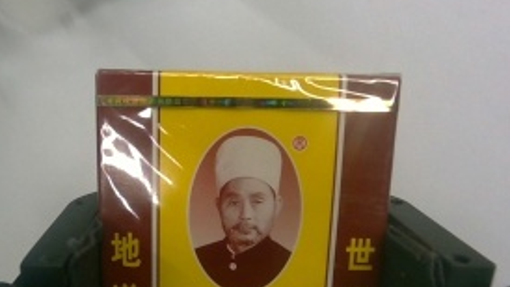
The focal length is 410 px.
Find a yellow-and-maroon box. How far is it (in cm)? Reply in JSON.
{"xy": [246, 155], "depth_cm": 7.8}
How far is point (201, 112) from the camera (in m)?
0.077
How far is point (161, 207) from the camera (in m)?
0.080
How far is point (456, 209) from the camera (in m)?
0.201
